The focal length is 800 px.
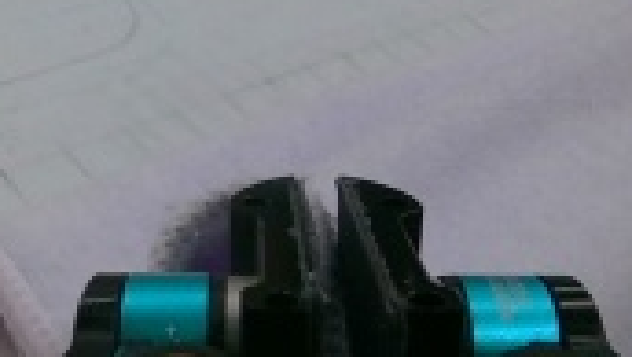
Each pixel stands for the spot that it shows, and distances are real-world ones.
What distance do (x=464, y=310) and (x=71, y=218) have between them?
0.346 ft

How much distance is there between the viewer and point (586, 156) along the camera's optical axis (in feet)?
0.785

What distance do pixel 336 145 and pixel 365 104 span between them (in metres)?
0.038

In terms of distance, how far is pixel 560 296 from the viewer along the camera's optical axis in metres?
0.086

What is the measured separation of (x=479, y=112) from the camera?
9.32 inches

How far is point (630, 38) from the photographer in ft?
0.905

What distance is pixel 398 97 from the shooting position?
0.896 feet

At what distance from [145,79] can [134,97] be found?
0.010 m

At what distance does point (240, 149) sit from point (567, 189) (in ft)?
0.298

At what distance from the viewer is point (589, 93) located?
0.256 meters

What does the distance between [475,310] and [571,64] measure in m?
0.195

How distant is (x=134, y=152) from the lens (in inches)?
8.67

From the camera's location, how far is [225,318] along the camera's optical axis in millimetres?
82

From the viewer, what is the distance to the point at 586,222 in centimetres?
22.0

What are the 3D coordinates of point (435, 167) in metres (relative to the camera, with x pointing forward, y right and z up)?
(0.218, 0.031, 0.003)

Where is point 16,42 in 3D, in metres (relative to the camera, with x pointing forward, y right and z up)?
(0.240, -0.093, 0.042)

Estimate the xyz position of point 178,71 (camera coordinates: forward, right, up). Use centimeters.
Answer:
(25.5, -4.5, 3.4)
